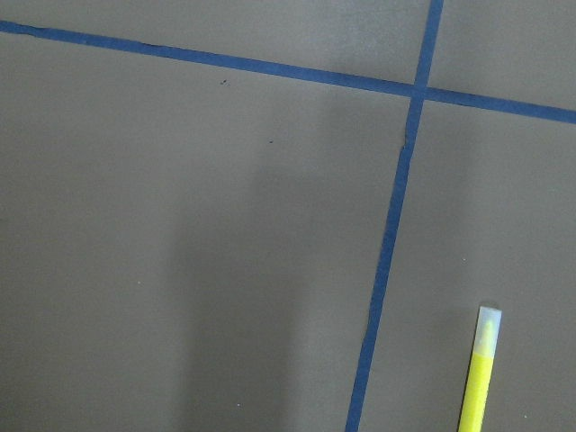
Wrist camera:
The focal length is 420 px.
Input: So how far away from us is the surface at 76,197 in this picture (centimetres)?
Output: 35.9 centimetres
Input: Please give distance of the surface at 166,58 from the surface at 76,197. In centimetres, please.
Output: 14.2 centimetres
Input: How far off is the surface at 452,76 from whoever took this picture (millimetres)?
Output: 331 millimetres
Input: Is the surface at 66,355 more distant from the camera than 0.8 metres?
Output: no
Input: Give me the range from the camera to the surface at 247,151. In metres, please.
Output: 0.346 metres
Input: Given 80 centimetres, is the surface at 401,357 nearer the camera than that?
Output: yes
